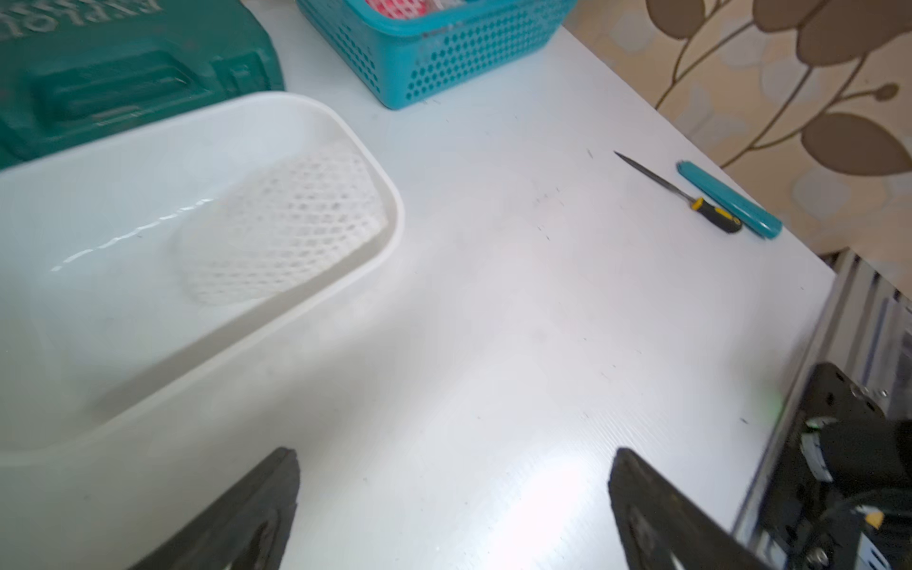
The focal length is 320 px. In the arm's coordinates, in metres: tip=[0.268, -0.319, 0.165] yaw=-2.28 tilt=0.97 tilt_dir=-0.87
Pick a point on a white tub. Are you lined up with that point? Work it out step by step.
White tub: pixel (390, 188)
Spot straight below the gripper: (405, 462)
Error right in the picture ≈ -0.030 m
Error up in the picture ≈ 0.165 m
Picture right, in the arm's axes = (cos(yaw), sin(yaw)) = (cos(-2.28), sin(-2.28)) = (-0.651, -0.759)
Picture up, in the arm's axes = (-sin(yaw), cos(yaw)) = (0.759, -0.651)
Move = error right · picture right + error up · picture up = -0.030 · (-0.651, -0.759) + 0.165 · (0.759, -0.651) = (0.145, -0.085) m
Goal = tip + move = (0.268, -0.319) + (0.145, -0.085) = (0.413, -0.404) m
Distance to move = √(0.145² + (-0.085)²) = 0.168 m
Lined up (within 0.02 m)? 0.168 ≥ 0.02, so no
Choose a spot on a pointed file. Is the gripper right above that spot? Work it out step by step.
Pointed file: pixel (680, 195)
Spot straight below the gripper: (405, 462)
Error right in the picture ≈ 0.326 m
Error up in the picture ≈ 0.281 m
Picture right, in the arm's axes = (cos(yaw), sin(yaw)) = (cos(-2.28), sin(-2.28)) = (-0.651, -0.759)
Picture up, in the arm's axes = (-sin(yaw), cos(yaw)) = (0.759, -0.651)
Move = error right · picture right + error up · picture up = 0.326 · (-0.651, -0.759) + 0.281 · (0.759, -0.651) = (0.001, -0.430) m
Goal = tip + move = (0.268, -0.319) + (0.001, -0.430) = (0.269, -0.749) m
Distance to move = √(0.001² + (-0.430)²) = 0.430 m
Lined up (within 0.02 m)? 0.430 ≥ 0.02, so no
